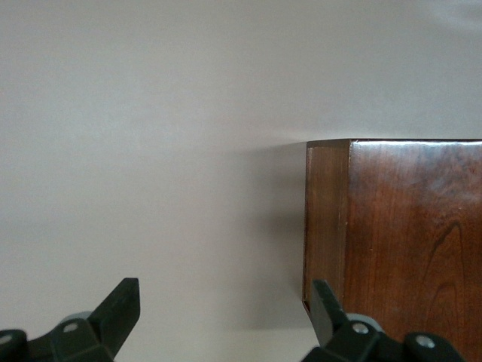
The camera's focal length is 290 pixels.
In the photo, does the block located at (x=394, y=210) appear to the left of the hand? No
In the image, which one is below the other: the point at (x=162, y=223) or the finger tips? The finger tips
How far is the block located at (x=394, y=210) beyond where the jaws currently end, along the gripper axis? 0.234 metres
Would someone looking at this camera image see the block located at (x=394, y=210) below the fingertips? No
